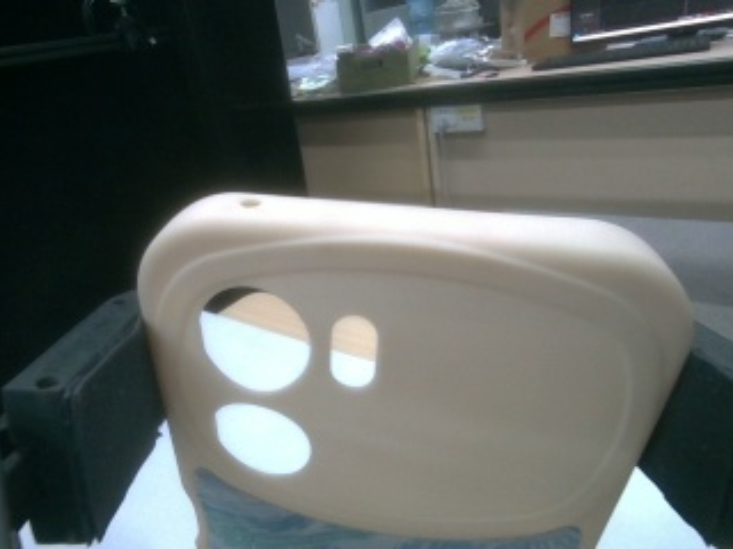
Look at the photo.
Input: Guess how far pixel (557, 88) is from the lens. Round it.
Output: Pixel (557, 88) sits about 140 centimeters away.
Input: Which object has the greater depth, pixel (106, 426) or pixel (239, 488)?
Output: Pixel (239, 488) is more distant.
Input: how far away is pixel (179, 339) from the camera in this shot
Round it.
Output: The camera is 8 centimeters from pixel (179, 339).
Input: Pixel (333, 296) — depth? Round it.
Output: Maybe 7 centimeters.
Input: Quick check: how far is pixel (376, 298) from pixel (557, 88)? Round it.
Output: Roughly 152 centimeters.
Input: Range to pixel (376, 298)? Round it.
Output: 7 centimeters, roughly.
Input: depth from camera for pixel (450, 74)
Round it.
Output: I'd say 168 centimeters.
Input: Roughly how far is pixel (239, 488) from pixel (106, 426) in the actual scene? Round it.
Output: Roughly 3 centimeters in a straight line.
